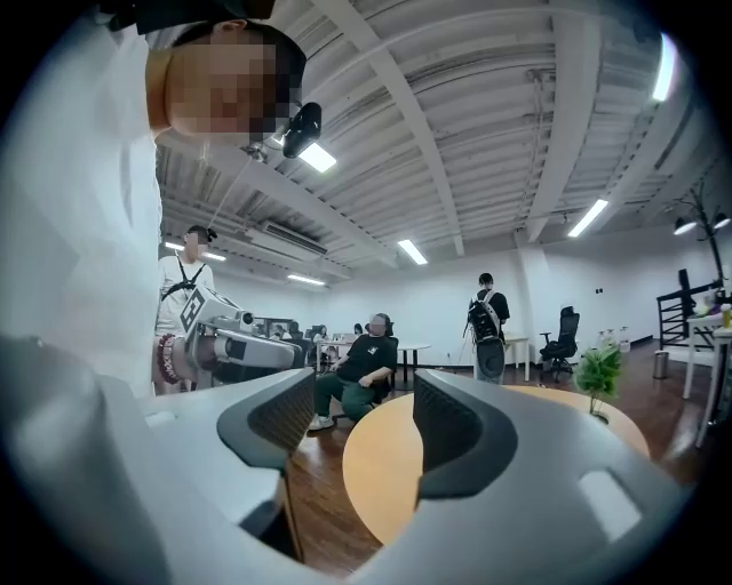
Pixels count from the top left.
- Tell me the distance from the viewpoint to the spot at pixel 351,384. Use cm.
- around 157.7 centimeters
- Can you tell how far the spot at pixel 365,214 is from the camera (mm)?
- around 2918 millimeters
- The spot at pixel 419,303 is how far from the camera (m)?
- around 4.366 meters
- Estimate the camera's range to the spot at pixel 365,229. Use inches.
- around 133.6 inches
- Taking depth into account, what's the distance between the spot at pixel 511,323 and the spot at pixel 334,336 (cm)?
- around 417.0 centimeters
